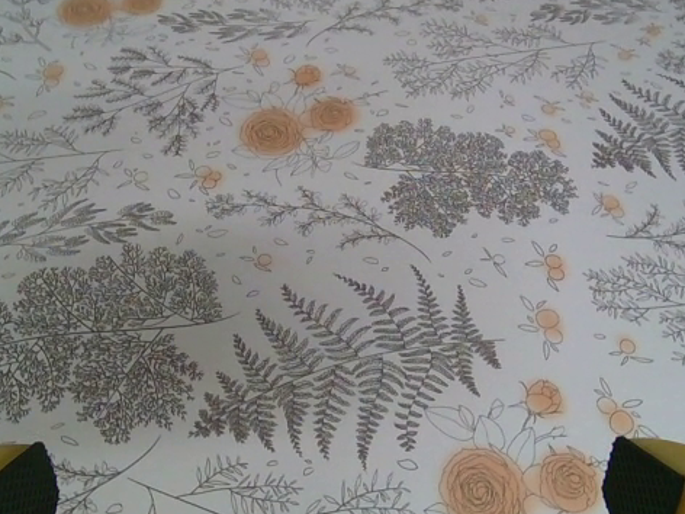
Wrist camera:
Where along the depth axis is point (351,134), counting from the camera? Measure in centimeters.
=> 36.4
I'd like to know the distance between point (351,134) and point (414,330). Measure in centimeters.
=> 13.7
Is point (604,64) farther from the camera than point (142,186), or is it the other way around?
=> point (604,64)
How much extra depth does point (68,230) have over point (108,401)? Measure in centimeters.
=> 4.6
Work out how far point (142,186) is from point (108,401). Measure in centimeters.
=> 12.9
